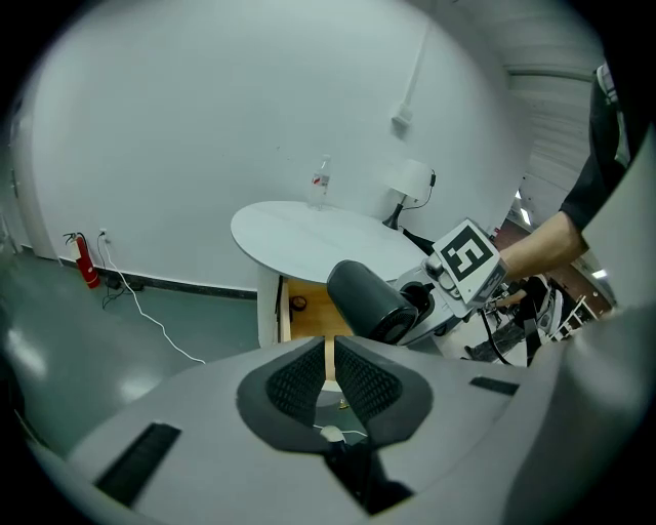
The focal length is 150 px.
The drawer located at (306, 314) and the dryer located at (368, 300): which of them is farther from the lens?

The drawer

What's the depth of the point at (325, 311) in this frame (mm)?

About 524 millimetres

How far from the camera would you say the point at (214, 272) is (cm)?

About 87.8 centimetres

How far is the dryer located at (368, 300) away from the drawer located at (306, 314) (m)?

About 0.374 metres

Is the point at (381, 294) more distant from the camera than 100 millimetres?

Yes

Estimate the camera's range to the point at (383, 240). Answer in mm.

About 596 millimetres

